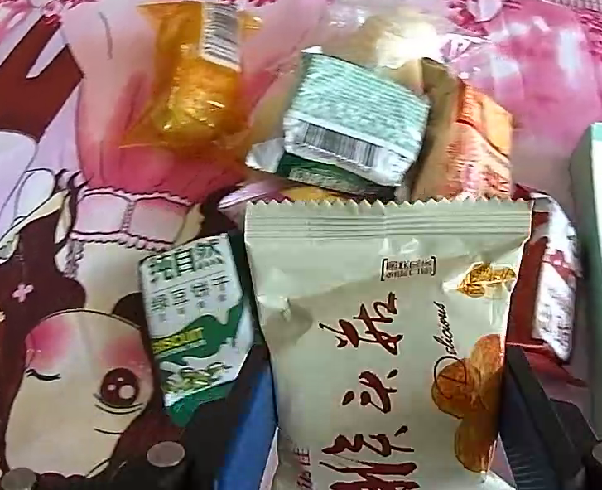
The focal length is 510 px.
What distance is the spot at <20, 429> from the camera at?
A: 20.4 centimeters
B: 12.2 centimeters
A
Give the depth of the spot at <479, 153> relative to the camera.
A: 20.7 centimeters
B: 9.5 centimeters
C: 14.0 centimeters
A
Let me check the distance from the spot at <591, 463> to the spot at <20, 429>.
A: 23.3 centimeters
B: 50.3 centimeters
A
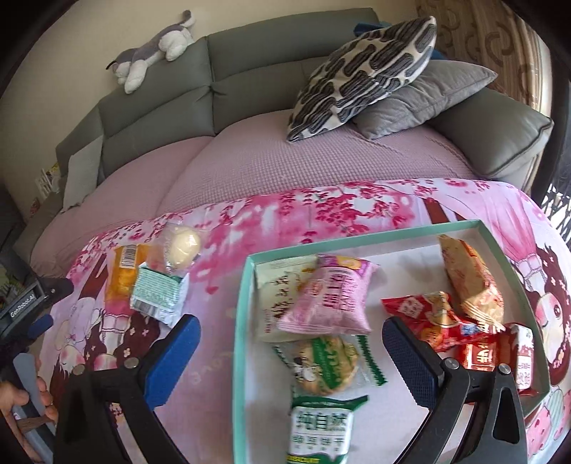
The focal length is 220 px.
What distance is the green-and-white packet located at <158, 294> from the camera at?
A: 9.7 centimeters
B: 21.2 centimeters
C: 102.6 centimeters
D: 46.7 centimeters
B
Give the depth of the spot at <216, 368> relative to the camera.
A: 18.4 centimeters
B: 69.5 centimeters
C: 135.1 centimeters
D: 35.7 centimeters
A
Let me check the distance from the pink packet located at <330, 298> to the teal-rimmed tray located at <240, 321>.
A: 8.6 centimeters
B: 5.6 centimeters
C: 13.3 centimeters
A
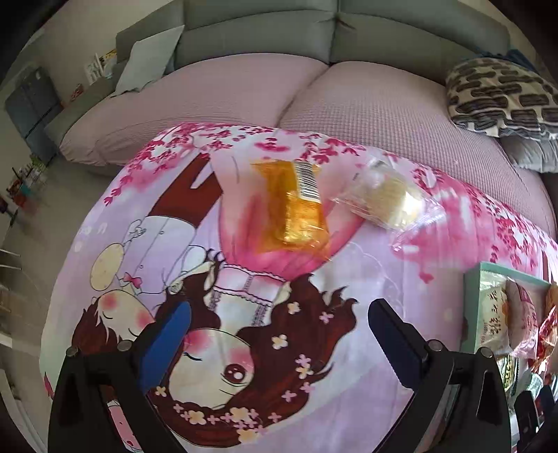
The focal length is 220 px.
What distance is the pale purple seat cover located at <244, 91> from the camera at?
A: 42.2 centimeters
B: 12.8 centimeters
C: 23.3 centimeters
A
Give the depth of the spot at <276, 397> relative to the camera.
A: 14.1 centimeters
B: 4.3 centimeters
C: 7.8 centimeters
A
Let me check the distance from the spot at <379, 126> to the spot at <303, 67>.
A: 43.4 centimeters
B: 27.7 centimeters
A
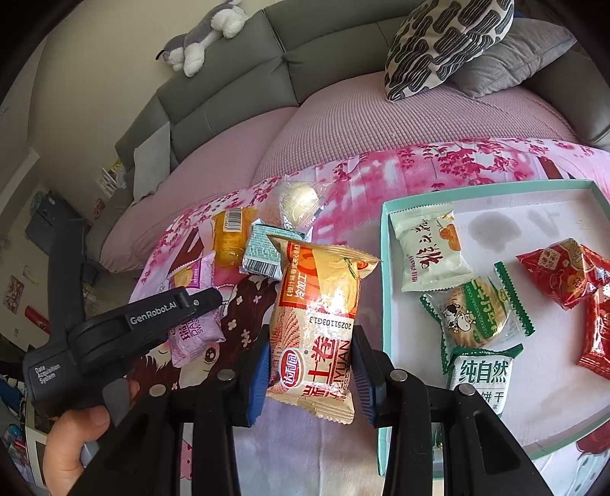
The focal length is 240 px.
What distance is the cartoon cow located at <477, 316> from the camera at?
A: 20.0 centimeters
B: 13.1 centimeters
B
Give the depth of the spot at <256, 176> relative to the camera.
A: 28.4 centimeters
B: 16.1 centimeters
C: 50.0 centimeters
C
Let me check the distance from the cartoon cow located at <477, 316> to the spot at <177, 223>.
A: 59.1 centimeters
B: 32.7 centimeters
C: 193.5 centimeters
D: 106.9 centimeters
A
